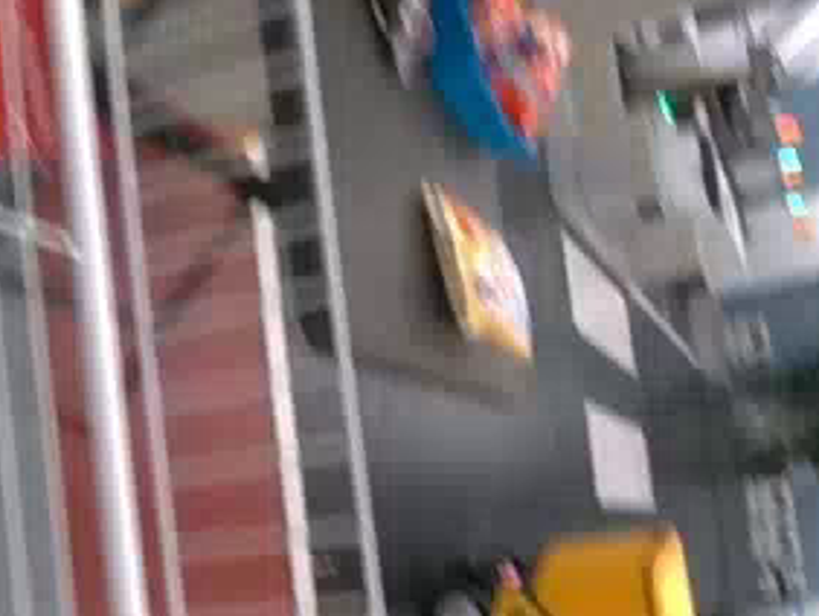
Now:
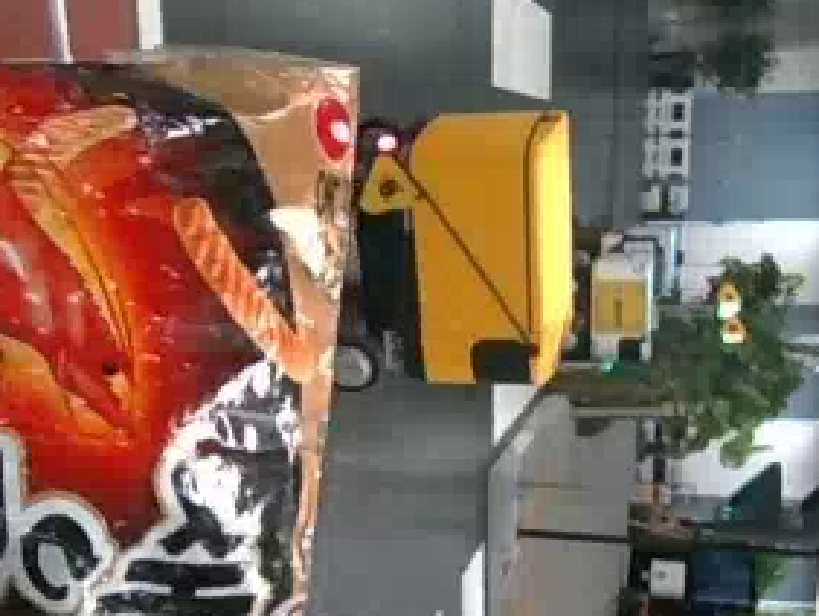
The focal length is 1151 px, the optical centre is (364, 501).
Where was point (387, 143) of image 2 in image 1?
[509, 574]
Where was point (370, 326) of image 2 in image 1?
out of view
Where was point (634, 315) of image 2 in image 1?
out of view
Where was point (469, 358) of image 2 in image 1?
out of view
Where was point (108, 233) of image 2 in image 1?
out of view
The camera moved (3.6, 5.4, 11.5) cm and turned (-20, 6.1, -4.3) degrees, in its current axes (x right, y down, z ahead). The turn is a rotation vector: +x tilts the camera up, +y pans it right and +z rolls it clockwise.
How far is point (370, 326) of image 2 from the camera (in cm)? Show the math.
Same point in image 1: out of view, so can't triangulate
Estimated depth: about 338.3 cm
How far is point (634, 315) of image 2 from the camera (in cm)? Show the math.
Same point in image 1: out of view, so can't triangulate
Estimated depth: about 686.8 cm
